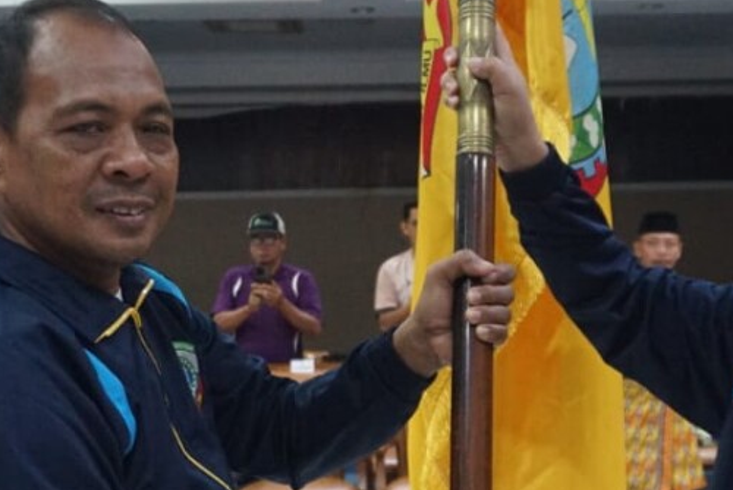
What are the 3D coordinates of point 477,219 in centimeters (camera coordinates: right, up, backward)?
(14, 3, -151)

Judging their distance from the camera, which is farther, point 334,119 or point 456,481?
point 334,119

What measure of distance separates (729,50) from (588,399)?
11.4 m

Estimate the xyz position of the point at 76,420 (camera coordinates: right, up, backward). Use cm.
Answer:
(-27, -16, -113)

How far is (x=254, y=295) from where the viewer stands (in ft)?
21.2

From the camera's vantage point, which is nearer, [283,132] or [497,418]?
[497,418]

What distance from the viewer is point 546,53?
197 centimetres

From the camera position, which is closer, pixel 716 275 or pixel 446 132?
pixel 446 132

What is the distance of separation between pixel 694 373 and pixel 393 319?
16.4 ft

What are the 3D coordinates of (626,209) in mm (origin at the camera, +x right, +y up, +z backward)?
(2810, 382, -13096)

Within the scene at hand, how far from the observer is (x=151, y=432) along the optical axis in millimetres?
1251

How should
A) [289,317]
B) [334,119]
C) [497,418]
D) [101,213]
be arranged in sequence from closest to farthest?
[101,213]
[497,418]
[289,317]
[334,119]

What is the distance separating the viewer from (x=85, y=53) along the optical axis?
50.7 inches

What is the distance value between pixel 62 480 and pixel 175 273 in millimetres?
12302

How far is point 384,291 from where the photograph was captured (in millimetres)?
6970

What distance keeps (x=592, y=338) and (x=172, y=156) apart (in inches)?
27.1

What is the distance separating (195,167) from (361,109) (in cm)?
183

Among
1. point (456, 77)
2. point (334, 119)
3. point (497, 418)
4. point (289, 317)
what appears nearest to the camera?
point (456, 77)

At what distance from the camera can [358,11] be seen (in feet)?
31.9

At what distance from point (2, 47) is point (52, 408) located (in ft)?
1.35

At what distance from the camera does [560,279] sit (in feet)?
5.67

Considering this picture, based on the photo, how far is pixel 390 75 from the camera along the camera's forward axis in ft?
41.0

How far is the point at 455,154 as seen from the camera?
1.78m
